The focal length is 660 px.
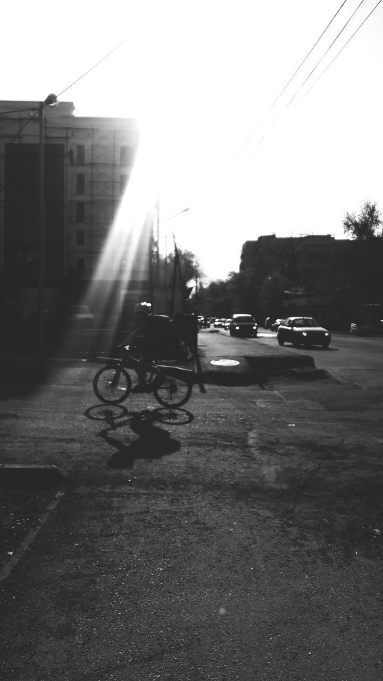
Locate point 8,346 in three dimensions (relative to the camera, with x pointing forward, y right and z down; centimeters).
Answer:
(2536, -708, 22)

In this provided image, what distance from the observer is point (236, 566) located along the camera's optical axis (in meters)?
4.05

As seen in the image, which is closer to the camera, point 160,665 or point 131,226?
point 160,665

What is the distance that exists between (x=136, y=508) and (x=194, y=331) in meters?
13.3

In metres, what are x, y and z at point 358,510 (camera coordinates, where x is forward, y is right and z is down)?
(5.24, 1.34, 1.36)

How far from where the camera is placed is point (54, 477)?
19.4 feet

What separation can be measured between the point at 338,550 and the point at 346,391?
998 cm

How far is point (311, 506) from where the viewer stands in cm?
536

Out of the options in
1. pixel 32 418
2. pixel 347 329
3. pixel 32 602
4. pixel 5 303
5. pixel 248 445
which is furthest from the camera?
pixel 347 329

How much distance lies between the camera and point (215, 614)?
3379mm

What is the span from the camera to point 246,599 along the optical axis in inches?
141

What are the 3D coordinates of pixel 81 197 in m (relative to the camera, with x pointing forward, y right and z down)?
(61.06, -10.28, -13.35)

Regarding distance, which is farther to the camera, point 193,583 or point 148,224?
point 148,224

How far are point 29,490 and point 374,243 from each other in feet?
228

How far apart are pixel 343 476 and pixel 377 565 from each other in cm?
229

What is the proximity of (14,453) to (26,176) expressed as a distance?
180 ft

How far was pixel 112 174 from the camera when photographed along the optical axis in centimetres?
6078

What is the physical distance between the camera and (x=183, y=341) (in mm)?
21156

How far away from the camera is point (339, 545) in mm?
4438

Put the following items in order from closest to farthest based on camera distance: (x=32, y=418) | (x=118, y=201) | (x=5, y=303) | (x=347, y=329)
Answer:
(x=32, y=418) < (x=5, y=303) < (x=118, y=201) < (x=347, y=329)

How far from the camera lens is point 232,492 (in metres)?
5.73

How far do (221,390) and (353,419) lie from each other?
4650mm

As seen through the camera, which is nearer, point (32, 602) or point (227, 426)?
point (32, 602)
